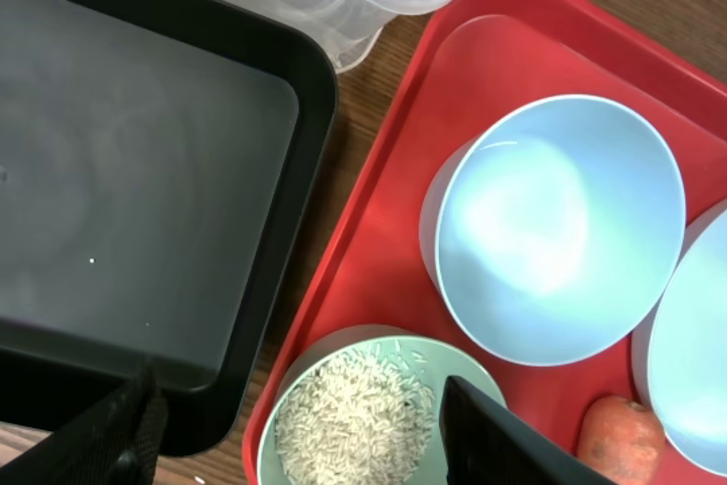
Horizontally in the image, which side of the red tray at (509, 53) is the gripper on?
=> left
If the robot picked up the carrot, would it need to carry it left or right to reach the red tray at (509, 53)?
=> left
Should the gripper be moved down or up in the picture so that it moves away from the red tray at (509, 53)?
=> down
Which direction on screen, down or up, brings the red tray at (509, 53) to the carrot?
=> down
